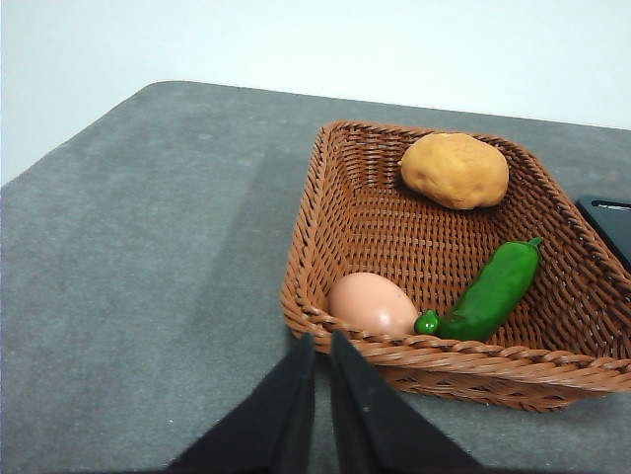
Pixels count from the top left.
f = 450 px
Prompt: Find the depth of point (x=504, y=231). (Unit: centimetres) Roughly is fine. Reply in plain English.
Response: The estimated depth of point (x=504, y=231) from the camera is 38 centimetres.

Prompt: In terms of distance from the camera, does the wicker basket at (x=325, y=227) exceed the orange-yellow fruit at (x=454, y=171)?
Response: No.

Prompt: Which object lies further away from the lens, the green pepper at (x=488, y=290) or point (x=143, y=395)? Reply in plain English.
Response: Given the green pepper at (x=488, y=290) and point (x=143, y=395), the farther one from the lens is the green pepper at (x=488, y=290).

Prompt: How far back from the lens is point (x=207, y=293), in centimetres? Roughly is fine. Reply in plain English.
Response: The z-distance from the camera to point (x=207, y=293) is 30 centimetres.

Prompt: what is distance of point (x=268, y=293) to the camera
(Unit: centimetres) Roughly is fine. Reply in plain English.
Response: The distance from the camera to point (x=268, y=293) is 31 centimetres.

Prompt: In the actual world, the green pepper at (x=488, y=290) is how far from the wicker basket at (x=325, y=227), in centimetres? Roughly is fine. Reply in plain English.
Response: Taking depth into account, the green pepper at (x=488, y=290) and the wicker basket at (x=325, y=227) are 11 centimetres apart.

